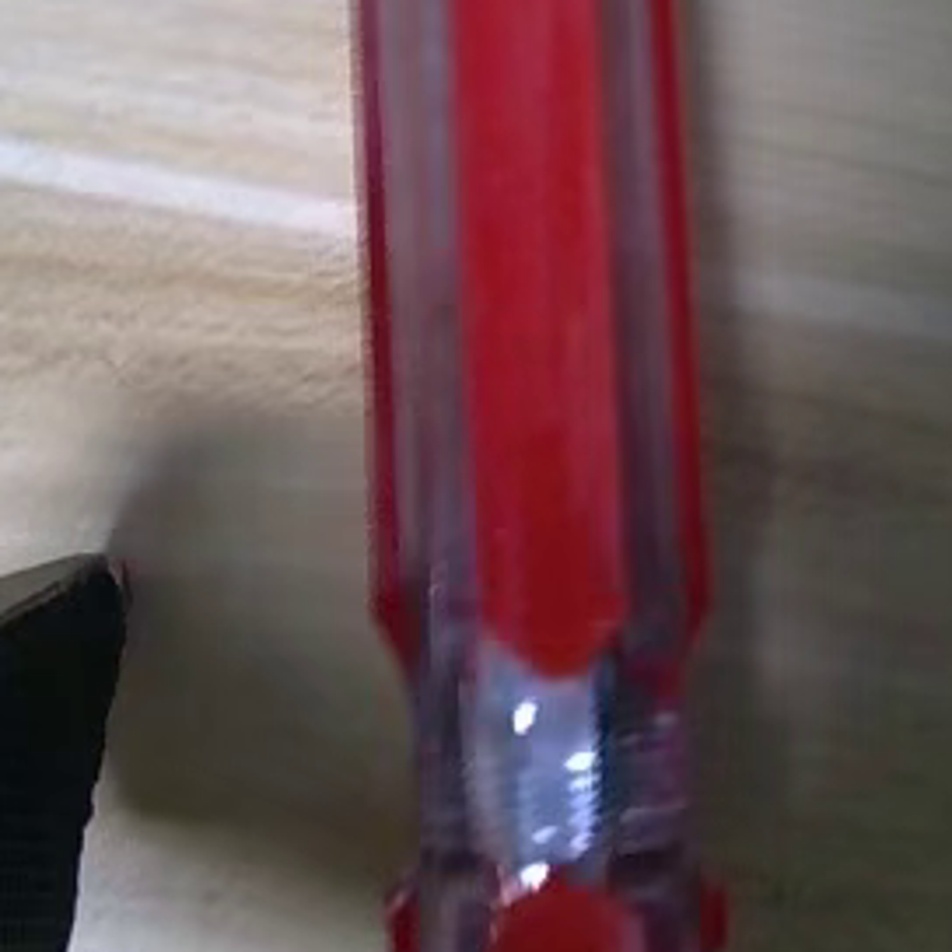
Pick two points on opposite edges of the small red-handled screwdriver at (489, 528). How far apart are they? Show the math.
Physical size ≈ 2.3 cm
Edge pixels: (373, 534), (702, 519)
Size in the image = √((702 − 373)² + (534 − 519)²) = 329 px
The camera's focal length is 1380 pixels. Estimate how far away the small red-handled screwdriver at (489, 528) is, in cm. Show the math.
Depth = focal length × physical size / size in the image = 1380 × 2.3 / 329 = 9.6 cm
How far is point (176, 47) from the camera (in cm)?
11.3
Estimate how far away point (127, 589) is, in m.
0.106
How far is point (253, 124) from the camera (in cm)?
11.2
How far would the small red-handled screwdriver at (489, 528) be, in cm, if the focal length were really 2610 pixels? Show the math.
Depth = focal length × physical size / size in the image = 2610 × 2.3 / 329 = 18.2 cm
